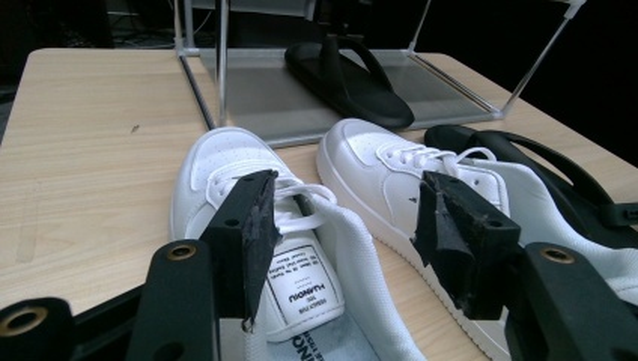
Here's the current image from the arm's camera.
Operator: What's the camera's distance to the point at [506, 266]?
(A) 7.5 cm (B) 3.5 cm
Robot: (A) 7.5 cm
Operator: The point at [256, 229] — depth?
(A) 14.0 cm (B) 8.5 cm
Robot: (B) 8.5 cm
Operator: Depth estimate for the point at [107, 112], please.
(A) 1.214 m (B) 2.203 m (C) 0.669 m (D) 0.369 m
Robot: (D) 0.369 m
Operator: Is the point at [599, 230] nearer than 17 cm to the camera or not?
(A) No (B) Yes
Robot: (A) No
